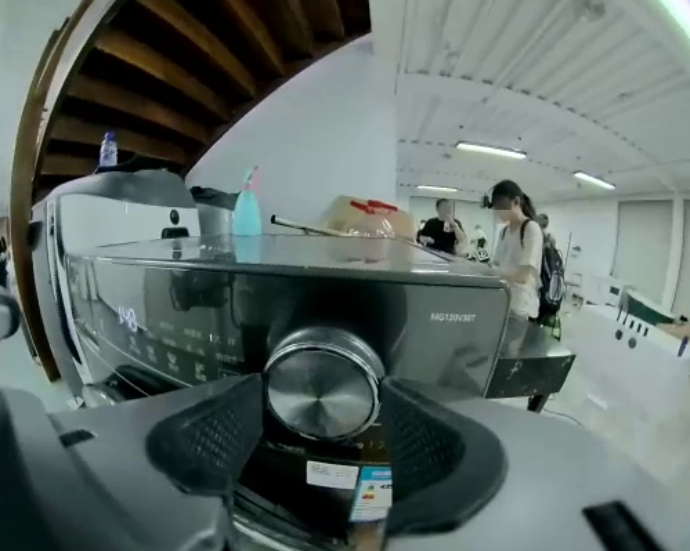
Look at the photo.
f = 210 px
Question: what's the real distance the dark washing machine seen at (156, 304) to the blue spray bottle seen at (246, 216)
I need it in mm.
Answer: About 469 millimeters apart.

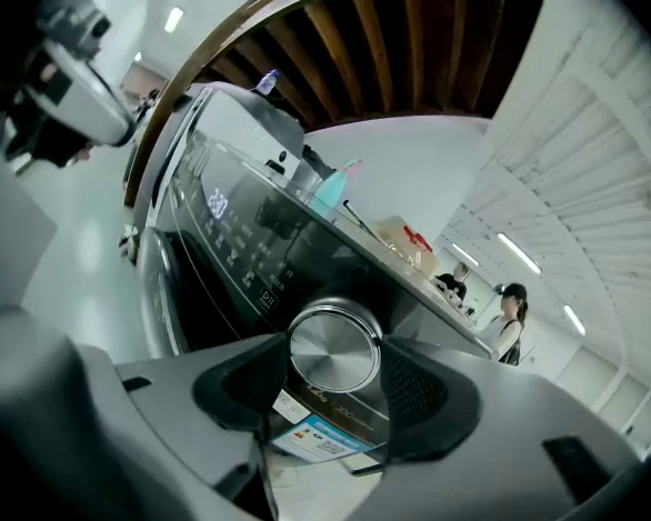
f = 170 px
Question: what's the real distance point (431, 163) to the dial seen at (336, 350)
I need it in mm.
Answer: About 1869 millimeters apart.

